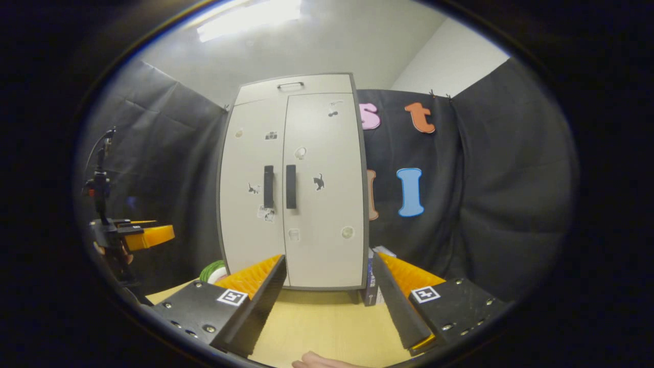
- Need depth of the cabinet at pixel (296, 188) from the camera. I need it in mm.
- Approximately 493 mm.
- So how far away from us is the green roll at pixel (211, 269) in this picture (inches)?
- Approximately 17.8 in.
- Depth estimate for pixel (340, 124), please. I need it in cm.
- Approximately 51.8 cm.
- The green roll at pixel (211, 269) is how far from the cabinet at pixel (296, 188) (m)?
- Approximately 0.524 m.
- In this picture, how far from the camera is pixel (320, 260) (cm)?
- Approximately 46.7 cm.
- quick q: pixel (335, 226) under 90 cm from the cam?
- Yes.
